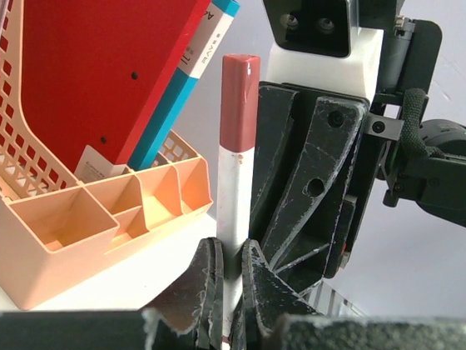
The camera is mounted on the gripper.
Question: If the red folder seen at (x=106, y=67) tows the red cap seen at (x=239, y=104) behind it, which way is the pair heading in the image, left or right?
Answer: left

Question: When listing objects in order starting from the image's left edge, does the red folder seen at (x=106, y=67) come before or after the gripper?
Answer: before

